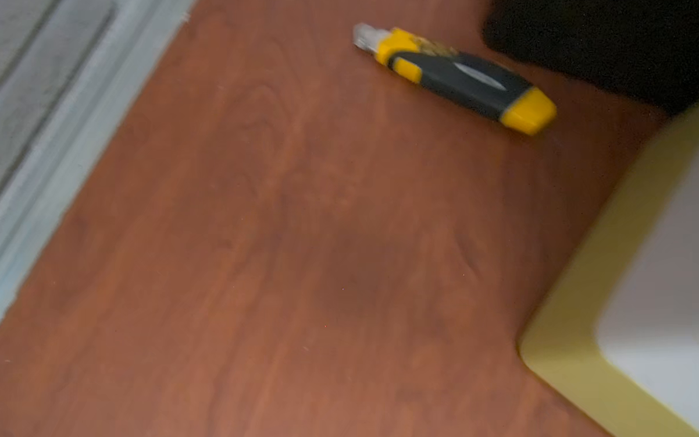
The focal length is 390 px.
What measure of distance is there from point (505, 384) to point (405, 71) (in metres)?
0.225

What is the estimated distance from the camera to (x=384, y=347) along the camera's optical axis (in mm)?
256

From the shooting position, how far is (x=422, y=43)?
325 mm

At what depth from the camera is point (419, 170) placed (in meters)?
0.306

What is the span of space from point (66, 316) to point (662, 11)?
418mm

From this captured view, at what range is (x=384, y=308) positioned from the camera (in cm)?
26.6

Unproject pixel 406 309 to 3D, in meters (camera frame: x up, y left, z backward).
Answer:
(-0.060, -0.037, -0.267)

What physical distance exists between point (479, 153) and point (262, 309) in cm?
19.5

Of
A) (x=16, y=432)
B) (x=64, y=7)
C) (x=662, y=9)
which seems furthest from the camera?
(x=64, y=7)

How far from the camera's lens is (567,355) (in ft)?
0.700

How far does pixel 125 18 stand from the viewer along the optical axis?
38.2 centimetres

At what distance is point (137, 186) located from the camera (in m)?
0.283

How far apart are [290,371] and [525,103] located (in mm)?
244

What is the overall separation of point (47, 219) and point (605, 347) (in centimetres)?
36.2

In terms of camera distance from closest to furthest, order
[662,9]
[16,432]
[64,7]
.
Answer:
[16,432]
[662,9]
[64,7]

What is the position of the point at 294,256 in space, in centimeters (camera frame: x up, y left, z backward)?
(-2.6, 4.0, -27.4)

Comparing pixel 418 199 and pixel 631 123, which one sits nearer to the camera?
pixel 418 199

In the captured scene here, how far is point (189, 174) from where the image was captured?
29.0 centimetres

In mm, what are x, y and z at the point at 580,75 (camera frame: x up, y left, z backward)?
(99, -174, -336)

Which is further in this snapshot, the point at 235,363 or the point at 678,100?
the point at 678,100

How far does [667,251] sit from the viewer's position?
193 mm

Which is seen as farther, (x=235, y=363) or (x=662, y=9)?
(x=662, y=9)

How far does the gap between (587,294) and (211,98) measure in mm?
287
